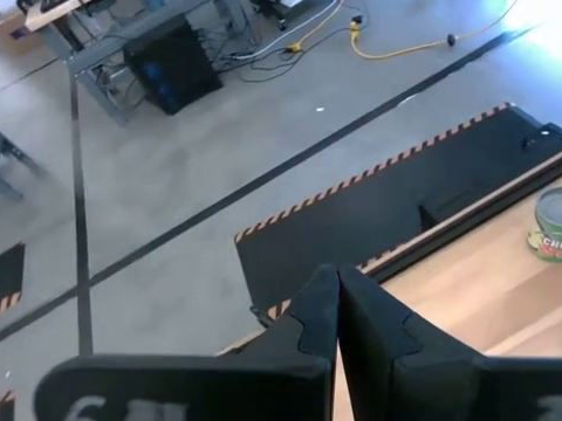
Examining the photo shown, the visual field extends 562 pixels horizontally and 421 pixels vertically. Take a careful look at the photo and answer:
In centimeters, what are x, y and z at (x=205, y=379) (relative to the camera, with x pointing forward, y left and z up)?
(3.5, 0.7, -1.6)

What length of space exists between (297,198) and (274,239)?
26.2 cm

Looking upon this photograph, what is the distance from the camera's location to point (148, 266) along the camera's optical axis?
1.962 meters

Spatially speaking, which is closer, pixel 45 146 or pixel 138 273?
pixel 138 273

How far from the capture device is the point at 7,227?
264.3cm

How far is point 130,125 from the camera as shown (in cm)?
292.3

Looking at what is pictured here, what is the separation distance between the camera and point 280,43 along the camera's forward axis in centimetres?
290.2

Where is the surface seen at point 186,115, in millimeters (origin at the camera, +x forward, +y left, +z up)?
(2746, 672, 683)

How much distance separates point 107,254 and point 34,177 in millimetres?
1319

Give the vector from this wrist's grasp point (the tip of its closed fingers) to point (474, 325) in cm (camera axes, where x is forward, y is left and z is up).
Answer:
(36.1, -23.3, -12.7)

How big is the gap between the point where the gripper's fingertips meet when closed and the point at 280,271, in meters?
1.553

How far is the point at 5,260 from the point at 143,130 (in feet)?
3.996

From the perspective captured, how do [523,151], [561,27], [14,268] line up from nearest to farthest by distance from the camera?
[523,151] < [561,27] < [14,268]

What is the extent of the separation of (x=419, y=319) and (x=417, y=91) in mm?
2245

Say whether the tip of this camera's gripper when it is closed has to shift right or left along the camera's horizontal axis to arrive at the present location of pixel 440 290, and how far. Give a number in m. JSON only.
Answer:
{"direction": "right", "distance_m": 0.206}

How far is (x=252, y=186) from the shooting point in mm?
2064

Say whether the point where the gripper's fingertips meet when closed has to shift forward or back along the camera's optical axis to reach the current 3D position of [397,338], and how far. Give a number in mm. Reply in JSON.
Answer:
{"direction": "back", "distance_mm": 46}

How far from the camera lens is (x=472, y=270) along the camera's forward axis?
513 millimetres

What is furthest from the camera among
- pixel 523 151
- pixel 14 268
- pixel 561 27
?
pixel 14 268

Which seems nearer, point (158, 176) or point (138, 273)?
point (138, 273)

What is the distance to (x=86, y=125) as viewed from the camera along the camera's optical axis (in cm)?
316.8

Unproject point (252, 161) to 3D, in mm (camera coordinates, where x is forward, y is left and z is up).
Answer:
(2190, 162, 278)

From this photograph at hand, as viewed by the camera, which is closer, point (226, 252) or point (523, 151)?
point (523, 151)

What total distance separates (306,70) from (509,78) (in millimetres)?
1242

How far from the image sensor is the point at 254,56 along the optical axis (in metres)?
2.903

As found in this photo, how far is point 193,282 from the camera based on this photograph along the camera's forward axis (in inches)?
70.61

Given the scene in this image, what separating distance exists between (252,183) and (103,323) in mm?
1007
